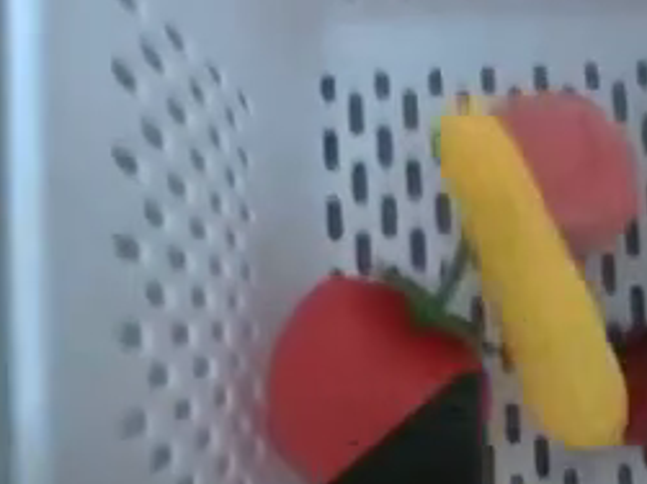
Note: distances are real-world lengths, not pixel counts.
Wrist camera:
How long would a straight line from pixel (609, 75) to pixel (344, 176) be?
Answer:
The distance is about 5.8 cm.
Determine whether pixel (279, 402) is positioned at a distance of less than 30 cm from the camera. (yes/no)
Answer:
Yes
Need to know the nearer one: pixel (344, 176) or pixel (127, 137).
Answer:
Going with pixel (127, 137).
Depth check: is pixel (480, 122) in front of pixel (318, 3) from the camera's point of view? (yes/no)
Answer:
Yes
What's the distance to pixel (503, 366) from the camera position?
Answer:
Approximately 16.2 cm.
Tell me how far it is between pixel (127, 137) and pixel (480, 122).
Answer:
Looks like 5.3 cm.
What's the camera depth reading for pixel (609, 75)?
Answer:
Looks like 16.5 cm.
